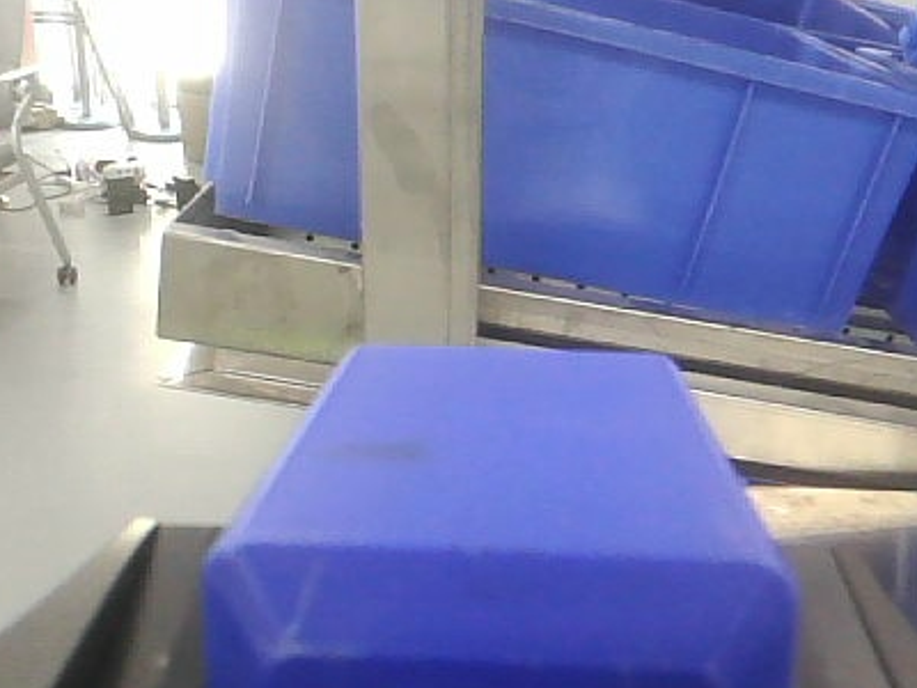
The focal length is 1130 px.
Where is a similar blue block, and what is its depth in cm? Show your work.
Location: (500, 597)
Edges: (209, 659), (792, 659)
Apparent size = 792 − 209 = 583 px
True size ≈ 4.1 cm
Distance = focal length × true size / apparent size = 1130 × 4.1 / 583 = 7.9 cm
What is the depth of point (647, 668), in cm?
7.4
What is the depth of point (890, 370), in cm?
68.7
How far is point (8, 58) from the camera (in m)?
2.674
